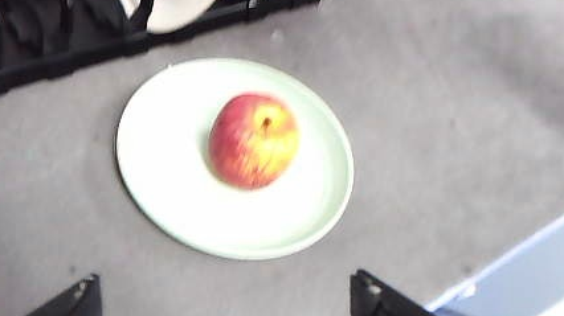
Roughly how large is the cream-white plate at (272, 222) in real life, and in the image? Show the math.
Physical span ≈ 20.2 cm
Edge pixels: (118, 158), (351, 158)
Apparent span = 351 - 118 = 233 px
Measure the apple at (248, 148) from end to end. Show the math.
Physical span ≈ 7.9 cm
Edge pixels: (231, 184), (274, 98)
Apparent span = √((274 - 231)² + (184 - 98)²) = 96 px
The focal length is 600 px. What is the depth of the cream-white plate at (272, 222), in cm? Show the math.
Distance = focal length × physical span / apparent span = 600 × 20.2 / 233 = 52.0 cm
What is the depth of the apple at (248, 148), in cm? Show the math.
Distance = focal length × physical span / apparent span = 600 × 7.9 / 96 = 49.4 cm
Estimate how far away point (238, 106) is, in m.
0.47
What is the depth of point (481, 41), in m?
0.68
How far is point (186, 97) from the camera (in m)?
0.54
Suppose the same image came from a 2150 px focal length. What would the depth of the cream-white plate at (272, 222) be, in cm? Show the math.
Distance = focal length × physical span / apparent span = 2150 × 20.2 / 233 = 186.4 cm
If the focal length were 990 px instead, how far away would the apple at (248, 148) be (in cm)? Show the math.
Distance = focal length × physical span / apparent span = 990 × 7.9 / 96 = 81.5 cm
